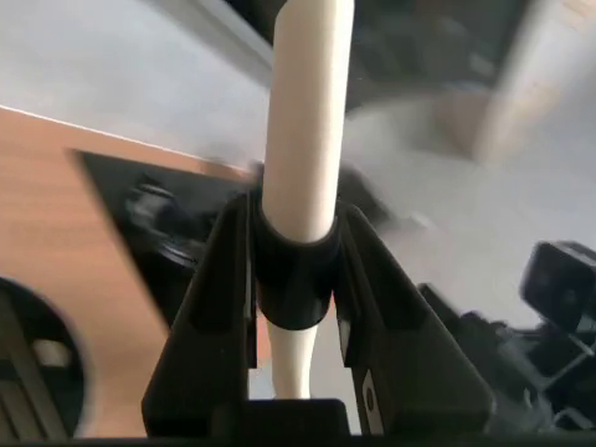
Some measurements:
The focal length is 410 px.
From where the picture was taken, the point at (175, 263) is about 808 mm away.
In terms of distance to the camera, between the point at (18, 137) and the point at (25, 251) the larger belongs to the point at (18, 137).
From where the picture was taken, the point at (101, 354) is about 527 mm away.
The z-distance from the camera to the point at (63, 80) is 703 mm.
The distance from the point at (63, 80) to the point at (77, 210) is 257 mm.
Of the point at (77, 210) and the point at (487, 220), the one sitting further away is the point at (487, 220).
